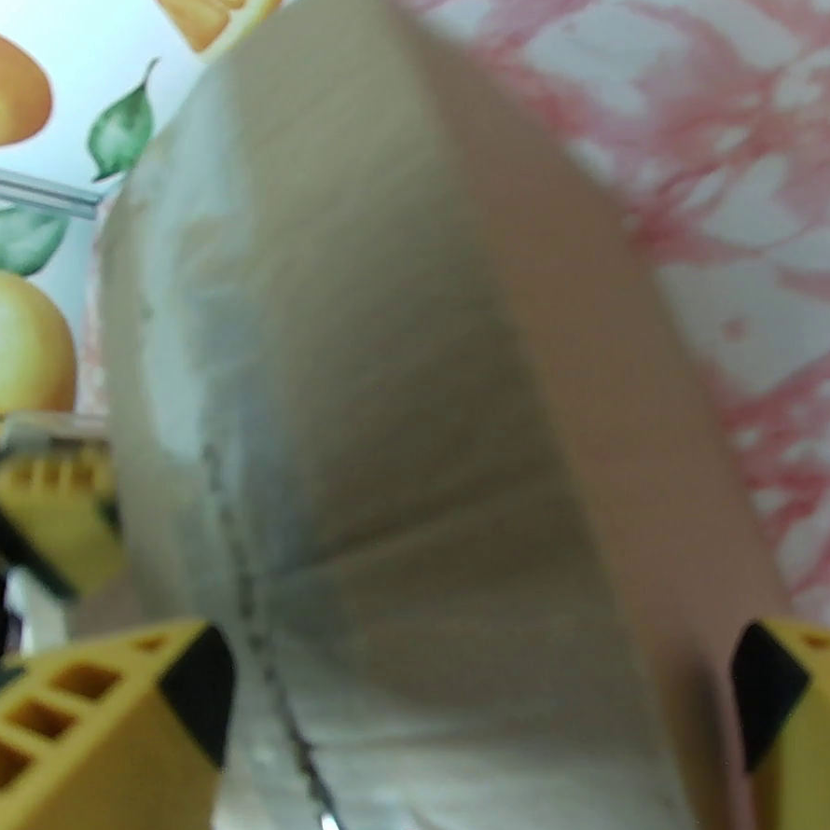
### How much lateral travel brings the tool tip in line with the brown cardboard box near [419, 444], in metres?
0.012 left

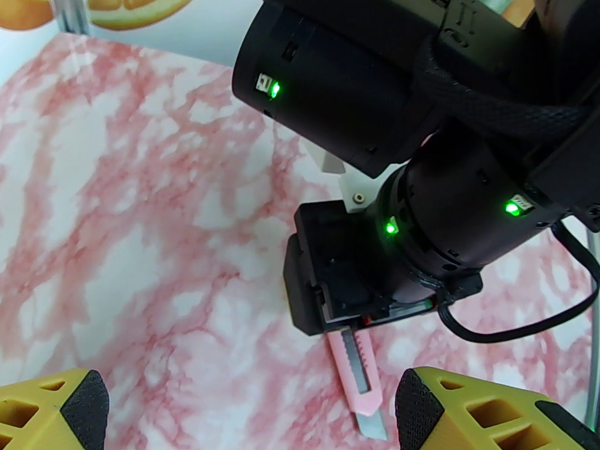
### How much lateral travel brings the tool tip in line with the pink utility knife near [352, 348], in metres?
0.080 right

